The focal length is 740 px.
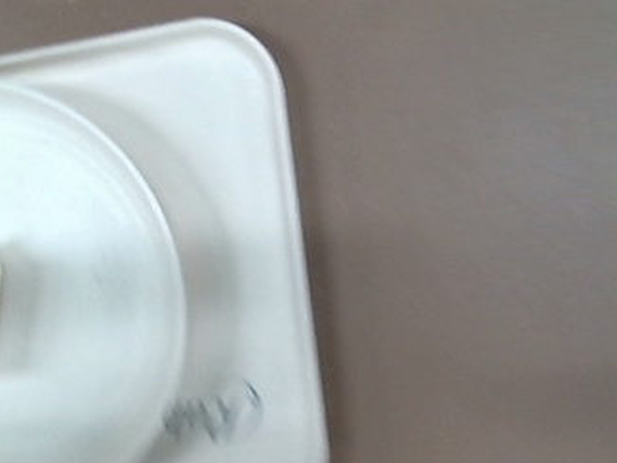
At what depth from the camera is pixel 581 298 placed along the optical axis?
1.020 feet

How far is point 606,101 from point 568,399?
0.122 m

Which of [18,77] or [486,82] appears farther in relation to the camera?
[18,77]

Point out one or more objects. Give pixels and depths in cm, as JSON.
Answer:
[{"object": "tray", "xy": [240, 98], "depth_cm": 32.0}, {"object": "plate", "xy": [88, 422], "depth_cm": 33.7}]

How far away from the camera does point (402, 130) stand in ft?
1.041

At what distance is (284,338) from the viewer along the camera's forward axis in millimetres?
324

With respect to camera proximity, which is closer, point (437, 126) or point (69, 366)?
point (437, 126)

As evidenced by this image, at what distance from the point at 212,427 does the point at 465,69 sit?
190 mm

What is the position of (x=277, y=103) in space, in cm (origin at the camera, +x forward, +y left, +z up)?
(31.5, 1.4, 5.3)

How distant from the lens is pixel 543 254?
312mm

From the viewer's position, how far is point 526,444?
315 millimetres

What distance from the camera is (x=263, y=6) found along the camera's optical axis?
322 mm

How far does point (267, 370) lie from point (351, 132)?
110 millimetres

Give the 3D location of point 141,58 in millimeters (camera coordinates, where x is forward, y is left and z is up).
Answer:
(325, 73, 75)

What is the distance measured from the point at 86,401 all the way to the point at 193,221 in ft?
0.328

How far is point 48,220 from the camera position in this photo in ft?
1.101

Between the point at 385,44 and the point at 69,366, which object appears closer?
the point at 385,44

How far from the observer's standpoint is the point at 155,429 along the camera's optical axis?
333mm
